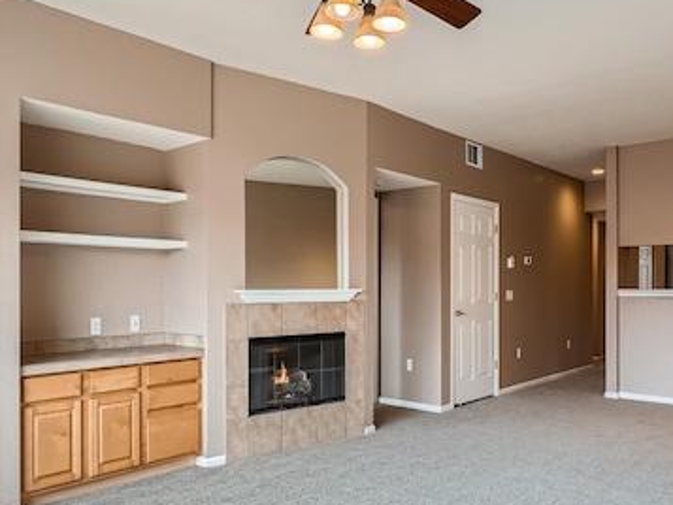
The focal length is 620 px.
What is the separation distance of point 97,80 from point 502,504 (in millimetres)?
3436

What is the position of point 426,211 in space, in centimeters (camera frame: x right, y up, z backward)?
(92, 40, -615)

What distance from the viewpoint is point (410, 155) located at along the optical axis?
5759 mm

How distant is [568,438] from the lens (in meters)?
4.83

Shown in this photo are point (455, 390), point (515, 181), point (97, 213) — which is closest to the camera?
point (97, 213)

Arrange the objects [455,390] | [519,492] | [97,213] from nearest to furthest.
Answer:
1. [519,492]
2. [97,213]
3. [455,390]

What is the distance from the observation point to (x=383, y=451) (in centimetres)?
458

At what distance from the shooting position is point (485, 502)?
11.3ft

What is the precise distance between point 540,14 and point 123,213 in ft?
9.99

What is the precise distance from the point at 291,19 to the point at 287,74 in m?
0.98

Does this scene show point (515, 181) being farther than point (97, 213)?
Yes

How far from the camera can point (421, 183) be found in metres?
6.09

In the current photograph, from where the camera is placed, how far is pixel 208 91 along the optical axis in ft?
14.6

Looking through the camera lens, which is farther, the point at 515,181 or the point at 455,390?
the point at 515,181

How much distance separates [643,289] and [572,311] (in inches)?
79.5

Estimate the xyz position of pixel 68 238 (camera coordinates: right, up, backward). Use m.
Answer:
(-1.59, 0.08, -3.90)

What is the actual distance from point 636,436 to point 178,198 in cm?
404

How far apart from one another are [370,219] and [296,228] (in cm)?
62

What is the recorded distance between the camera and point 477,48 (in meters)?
4.07

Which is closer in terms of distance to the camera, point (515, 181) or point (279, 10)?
point (279, 10)

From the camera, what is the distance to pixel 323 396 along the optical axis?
494 centimetres

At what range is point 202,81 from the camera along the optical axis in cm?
441

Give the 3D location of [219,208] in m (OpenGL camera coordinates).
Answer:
(-0.80, 0.30, -4.47)
